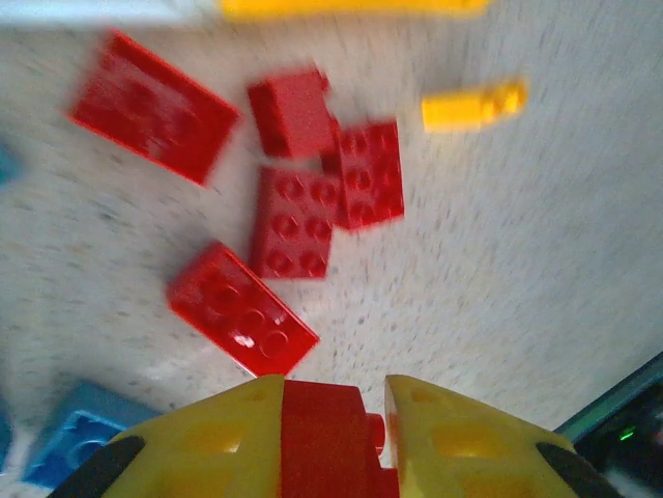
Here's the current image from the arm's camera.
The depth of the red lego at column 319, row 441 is 7.5 cm.
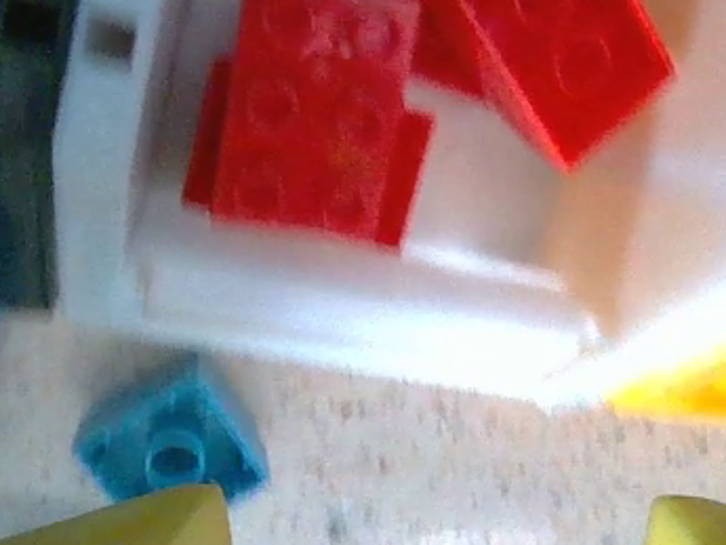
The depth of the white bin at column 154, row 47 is 11.4 cm.
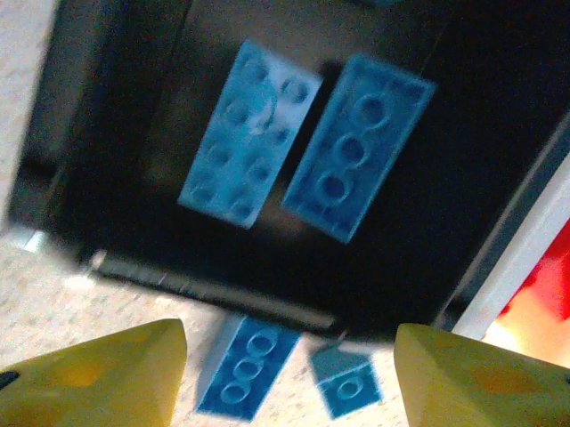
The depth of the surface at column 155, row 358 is 7.5 cm.
